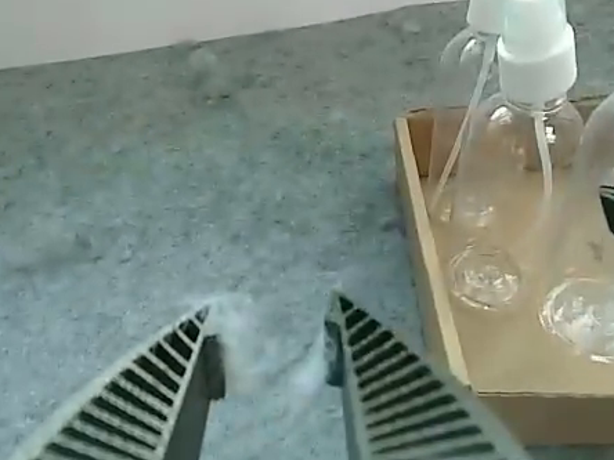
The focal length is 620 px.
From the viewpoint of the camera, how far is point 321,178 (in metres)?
0.349

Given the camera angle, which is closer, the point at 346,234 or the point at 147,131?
the point at 346,234

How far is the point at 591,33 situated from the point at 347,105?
17.9 centimetres

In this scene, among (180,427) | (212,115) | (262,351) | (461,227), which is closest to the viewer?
(180,427)

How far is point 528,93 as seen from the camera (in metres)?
0.204

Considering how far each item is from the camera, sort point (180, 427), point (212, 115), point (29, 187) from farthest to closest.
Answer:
1. point (212, 115)
2. point (29, 187)
3. point (180, 427)

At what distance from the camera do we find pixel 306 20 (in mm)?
471

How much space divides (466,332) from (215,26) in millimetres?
307

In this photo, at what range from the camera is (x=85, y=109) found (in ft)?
1.366

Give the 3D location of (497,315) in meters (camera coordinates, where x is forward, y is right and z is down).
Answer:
(0.277, 0.081, 0.037)

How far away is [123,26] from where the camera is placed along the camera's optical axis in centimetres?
45.3

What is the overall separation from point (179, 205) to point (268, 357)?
114 millimetres

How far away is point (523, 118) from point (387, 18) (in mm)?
280

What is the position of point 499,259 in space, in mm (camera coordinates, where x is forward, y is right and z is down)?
(298, 88, 13)

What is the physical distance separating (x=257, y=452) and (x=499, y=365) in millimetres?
103

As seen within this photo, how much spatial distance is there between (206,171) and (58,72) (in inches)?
7.05

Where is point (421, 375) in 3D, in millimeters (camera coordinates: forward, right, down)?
(105, 19, 24)

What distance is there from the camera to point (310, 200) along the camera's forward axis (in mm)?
336

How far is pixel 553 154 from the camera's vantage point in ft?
0.754

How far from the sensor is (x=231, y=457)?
0.776 feet

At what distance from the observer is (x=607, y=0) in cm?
47.0

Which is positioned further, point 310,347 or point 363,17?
point 363,17

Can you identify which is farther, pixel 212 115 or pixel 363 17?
pixel 363 17
